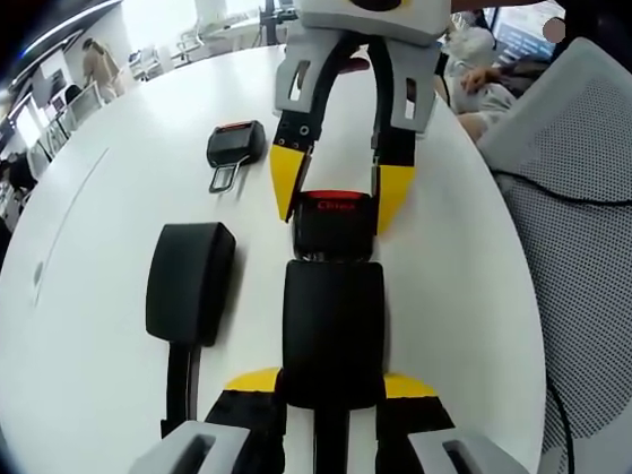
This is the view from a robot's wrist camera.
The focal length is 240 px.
Q1. Estimate depth: the spot at pixel (485, 394).
A1. 10.2 centimeters.

Q2. does the spot at pixel (461, 165) sit closer to the lens than the spot at pixel (438, 334) does
Return a boolean.
A2. False

Q3. Could you check which is nearer to the camera, the spot at pixel (351, 117) or the spot at pixel (425, 96)?
A3. The spot at pixel (425, 96).

Q4. How far does the camera sit from the spot at pixel (312, 227)?
A4. 14.4 centimeters.

